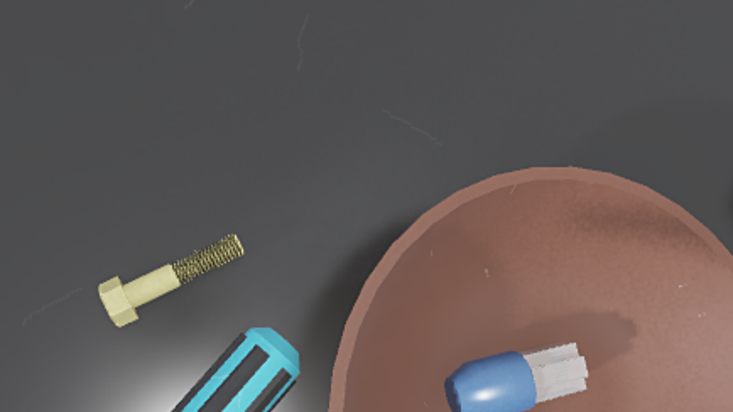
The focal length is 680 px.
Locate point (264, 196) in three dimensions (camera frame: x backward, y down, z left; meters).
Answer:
(-0.170, -0.002, 0.026)

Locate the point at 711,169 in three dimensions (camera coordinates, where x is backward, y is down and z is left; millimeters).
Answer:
(-206, -11, -102)

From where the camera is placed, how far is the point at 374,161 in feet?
0.589

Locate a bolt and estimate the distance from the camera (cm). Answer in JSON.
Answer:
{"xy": [162, 279], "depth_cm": 15.3}

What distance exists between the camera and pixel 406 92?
18.5cm

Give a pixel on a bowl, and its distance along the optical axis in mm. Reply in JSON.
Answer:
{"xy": [642, 333], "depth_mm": 182}

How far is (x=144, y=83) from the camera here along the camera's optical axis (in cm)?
16.8

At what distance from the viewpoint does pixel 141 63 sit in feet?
0.553

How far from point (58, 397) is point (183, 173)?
0.196 feet

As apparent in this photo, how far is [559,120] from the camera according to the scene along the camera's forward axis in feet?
0.642

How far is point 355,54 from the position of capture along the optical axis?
18.3 cm

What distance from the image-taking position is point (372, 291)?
145 mm

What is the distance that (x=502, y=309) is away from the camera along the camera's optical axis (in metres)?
0.177

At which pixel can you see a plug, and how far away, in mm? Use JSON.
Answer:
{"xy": [514, 380], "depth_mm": 159}
